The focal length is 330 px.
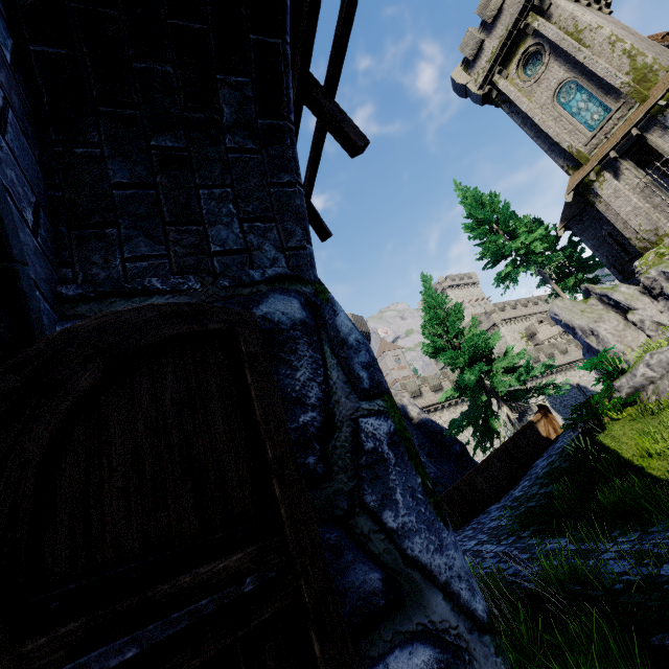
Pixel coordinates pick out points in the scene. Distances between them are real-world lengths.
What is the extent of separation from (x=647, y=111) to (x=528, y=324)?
162ft

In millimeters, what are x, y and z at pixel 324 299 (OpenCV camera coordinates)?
(-47, -167, 1599)

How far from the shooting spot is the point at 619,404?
972cm

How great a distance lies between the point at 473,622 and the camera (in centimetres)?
106

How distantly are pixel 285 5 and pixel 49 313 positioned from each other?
169 centimetres

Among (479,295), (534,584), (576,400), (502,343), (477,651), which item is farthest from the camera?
(479,295)

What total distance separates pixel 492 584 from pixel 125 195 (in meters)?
6.03

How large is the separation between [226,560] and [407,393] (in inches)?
1490

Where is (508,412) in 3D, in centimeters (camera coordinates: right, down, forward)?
(804, 360, 1545)

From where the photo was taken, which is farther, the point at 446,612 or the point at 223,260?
the point at 223,260

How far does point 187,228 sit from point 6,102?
2.12ft

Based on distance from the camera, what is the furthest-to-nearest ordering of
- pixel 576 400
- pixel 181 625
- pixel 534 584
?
pixel 576 400
pixel 534 584
pixel 181 625

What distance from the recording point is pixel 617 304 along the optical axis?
18.1m

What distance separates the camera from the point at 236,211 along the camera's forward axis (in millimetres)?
1618

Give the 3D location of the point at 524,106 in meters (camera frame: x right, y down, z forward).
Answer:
(12.68, -15.27, 22.36)

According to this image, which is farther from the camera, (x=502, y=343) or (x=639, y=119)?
(x=502, y=343)

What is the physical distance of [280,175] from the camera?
1709 mm

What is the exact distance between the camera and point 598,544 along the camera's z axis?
5.27m

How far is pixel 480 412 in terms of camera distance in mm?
15109

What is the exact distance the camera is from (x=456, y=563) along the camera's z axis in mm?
1139

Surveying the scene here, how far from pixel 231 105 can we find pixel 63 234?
0.95 meters

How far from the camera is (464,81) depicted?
25812mm

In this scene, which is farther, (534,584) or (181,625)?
(534,584)
